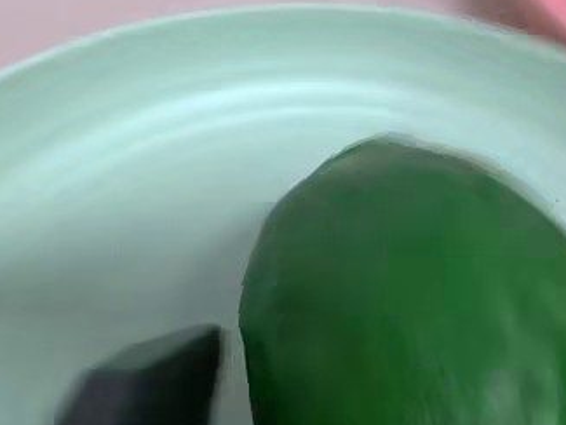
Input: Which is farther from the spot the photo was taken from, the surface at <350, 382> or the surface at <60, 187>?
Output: surface at <60, 187>
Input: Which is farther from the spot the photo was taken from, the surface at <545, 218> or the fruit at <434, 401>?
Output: surface at <545, 218>
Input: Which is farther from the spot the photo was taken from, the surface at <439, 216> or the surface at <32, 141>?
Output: surface at <32, 141>
